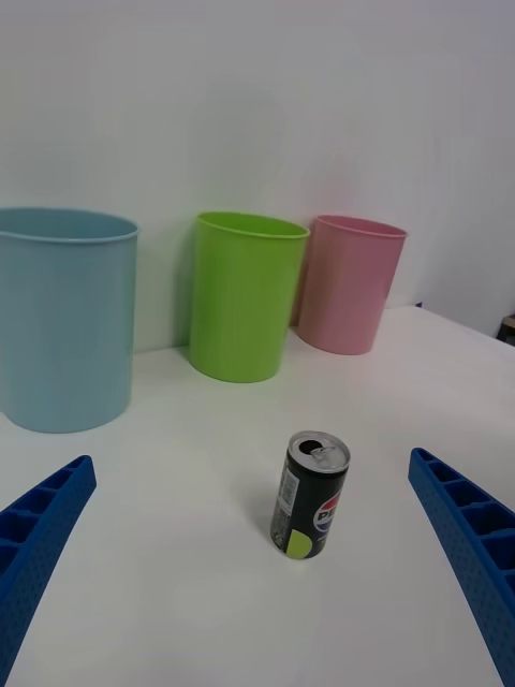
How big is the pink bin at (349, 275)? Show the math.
Actual size ≈ 25.5 cm
Edge pixels: (323, 349), (363, 220)
Apparent size = √((363 - 323)² + (349 - 220)²) = 135 px
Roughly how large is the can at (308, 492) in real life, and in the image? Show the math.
Actual size ≈ 11.3 cm
Edge pixels: (292, 558), (324, 433)
Apparent size = √((324 - 292)² + (558 - 433)²) = 129 px
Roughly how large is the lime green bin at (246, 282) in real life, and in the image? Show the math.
Actual size ≈ 25.6 cm
Edge pixels: (231, 380), (254, 216)
Apparent size = √((254 - 231)² + (380 - 216)²) = 166 px
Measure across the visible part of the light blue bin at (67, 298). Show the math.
Actual size ≈ 26.4 cm
Edge pixels: (68, 210), (68, 432)
Apparent size = 432 - 210 = 222 px
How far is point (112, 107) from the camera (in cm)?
50.2
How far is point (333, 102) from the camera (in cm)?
67.5
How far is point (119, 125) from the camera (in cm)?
51.5
